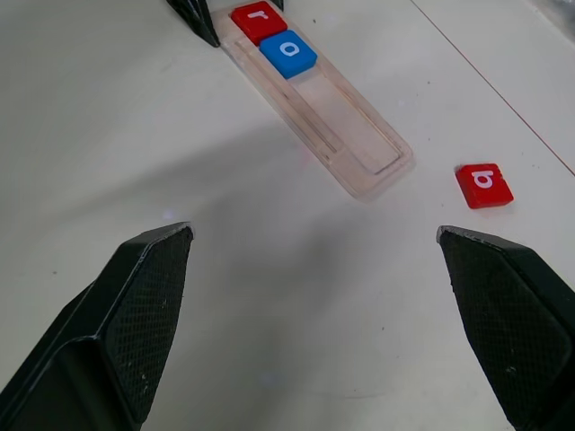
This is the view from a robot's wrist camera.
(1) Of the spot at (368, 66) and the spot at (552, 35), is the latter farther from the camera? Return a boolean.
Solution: True
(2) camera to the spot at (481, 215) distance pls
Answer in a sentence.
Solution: The spot at (481, 215) is at a depth of 0.222 m.
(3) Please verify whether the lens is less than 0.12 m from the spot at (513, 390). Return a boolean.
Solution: True
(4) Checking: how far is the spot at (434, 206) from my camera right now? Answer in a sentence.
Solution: The image puts the spot at (434, 206) at a depth of 0.218 m.
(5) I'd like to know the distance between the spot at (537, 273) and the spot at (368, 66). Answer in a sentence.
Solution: Taking depth into account, the spot at (537, 273) and the spot at (368, 66) are 0.217 m apart.
